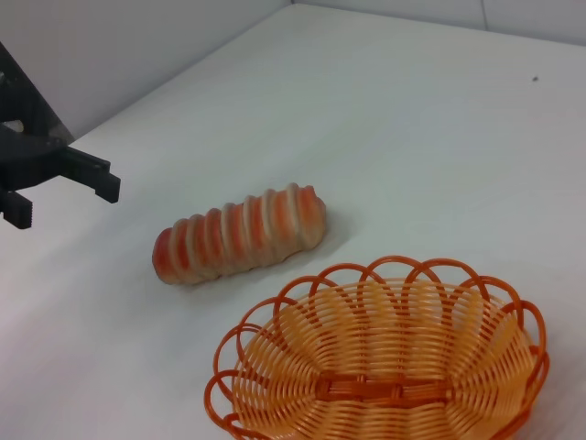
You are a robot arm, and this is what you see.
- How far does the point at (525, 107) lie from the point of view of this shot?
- About 45.1 centimetres.
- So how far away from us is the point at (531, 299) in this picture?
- About 32.0 centimetres.
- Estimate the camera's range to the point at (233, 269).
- About 43.7 centimetres.
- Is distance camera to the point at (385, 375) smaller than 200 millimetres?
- No.
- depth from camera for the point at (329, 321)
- About 33.7 centimetres.
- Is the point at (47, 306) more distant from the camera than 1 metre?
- No.
